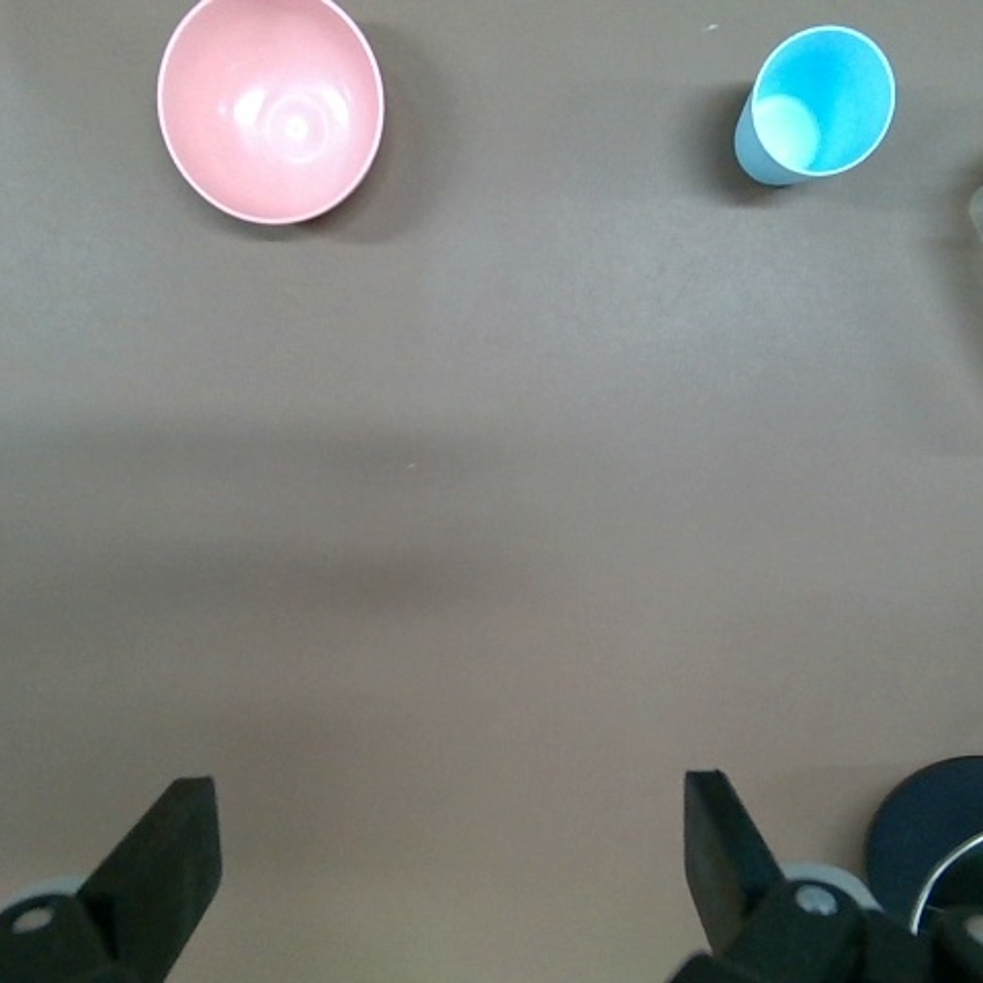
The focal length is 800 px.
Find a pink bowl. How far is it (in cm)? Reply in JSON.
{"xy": [271, 87], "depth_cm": 49.4}
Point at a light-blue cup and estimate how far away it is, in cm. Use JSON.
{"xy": [818, 113], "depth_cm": 48.6}
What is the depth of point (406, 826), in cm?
60.0
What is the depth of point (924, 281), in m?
0.514
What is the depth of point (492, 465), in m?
0.545
